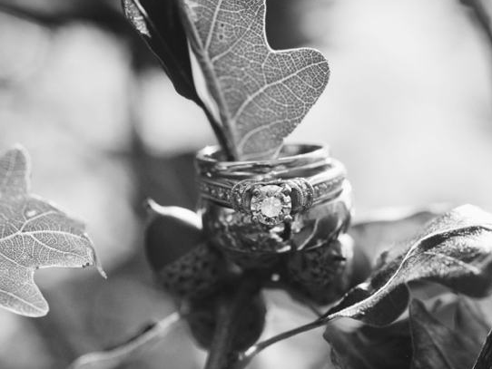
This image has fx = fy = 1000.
- d(the wedding ring set @ [274, 199], the metal ring shank @ [316, 181]): 0.7 cm.
- d(pixel [231, 133], the acorn @ [182, 253]): 1.8 cm.
- d(pixel [221, 203], pixel [250, 186]): 0.7 cm.
- d(pixel [236, 177], the leaf stem @ [270, 342]): 2.2 cm.
- the metal ring shank @ [316, 181] distance from lens: 12.8 cm.
- the leaf stem @ [270, 342] camera distance: 13.2 cm.
- the wedding ring set @ [274, 199] depth value: 12.5 cm.
- pixel [221, 203] distance to camera: 13.1 cm.
